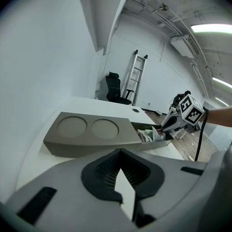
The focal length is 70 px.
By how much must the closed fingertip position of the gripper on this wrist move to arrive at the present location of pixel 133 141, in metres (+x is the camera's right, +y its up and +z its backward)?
(0.032, -0.017, -0.067)

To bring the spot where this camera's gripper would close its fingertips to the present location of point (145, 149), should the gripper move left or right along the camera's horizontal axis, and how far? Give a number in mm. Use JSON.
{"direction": "right", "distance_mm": 96}

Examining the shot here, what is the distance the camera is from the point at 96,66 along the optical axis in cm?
113.3

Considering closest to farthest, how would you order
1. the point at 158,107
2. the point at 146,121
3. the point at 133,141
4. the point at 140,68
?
the point at 133,141 < the point at 146,121 < the point at 140,68 < the point at 158,107

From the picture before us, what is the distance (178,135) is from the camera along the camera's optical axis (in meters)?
1.842

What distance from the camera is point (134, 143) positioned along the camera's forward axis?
0.172 meters

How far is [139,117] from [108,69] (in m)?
1.919

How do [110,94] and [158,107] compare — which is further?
[158,107]

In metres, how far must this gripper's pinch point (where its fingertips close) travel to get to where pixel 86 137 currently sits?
0.092

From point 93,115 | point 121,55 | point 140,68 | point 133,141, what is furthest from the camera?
point 140,68

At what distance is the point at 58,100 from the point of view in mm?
295

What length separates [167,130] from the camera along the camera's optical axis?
25.3cm

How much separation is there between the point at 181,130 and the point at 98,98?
362.9cm

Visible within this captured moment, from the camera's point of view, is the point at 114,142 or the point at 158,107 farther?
the point at 158,107

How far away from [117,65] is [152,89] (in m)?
1.589

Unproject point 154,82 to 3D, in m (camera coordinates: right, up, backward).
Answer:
(1.441, 1.272, -2.213)

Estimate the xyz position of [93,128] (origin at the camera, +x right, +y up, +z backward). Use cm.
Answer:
(-6.2, -3.5, -18.0)

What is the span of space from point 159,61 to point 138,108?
101.67 inches

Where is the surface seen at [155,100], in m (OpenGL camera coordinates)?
(1.707, 0.687, -2.675)

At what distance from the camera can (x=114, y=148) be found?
16.0 centimetres

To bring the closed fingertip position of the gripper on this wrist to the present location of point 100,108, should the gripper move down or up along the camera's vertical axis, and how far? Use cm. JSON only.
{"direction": "up", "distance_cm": 9.9}

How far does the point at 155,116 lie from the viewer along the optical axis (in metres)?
2.665

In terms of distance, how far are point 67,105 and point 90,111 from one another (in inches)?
5.58

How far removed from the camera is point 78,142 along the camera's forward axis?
131 mm

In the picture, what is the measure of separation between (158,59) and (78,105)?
114.49 inches

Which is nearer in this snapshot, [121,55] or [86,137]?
[86,137]

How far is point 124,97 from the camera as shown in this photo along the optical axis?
2.137 meters
